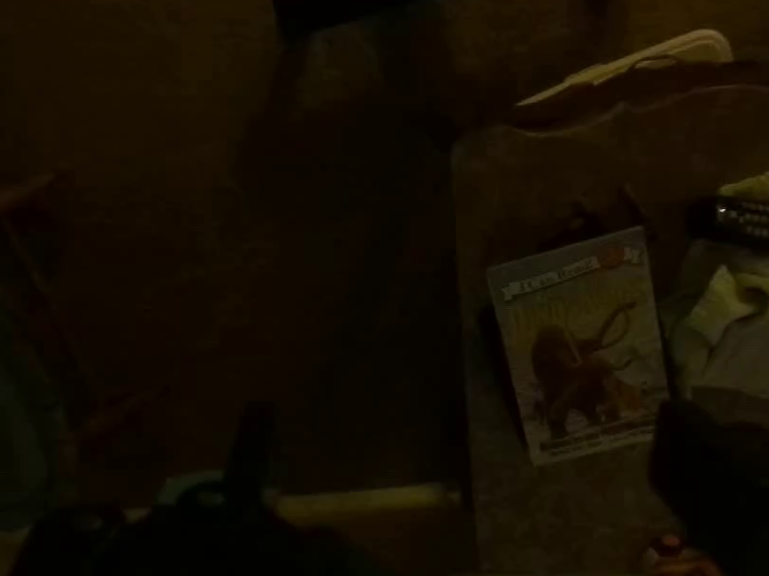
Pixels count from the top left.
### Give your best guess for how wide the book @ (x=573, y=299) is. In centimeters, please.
15.2 cm

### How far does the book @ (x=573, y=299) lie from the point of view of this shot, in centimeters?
69.4 cm

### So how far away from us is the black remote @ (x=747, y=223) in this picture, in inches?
26.1 in

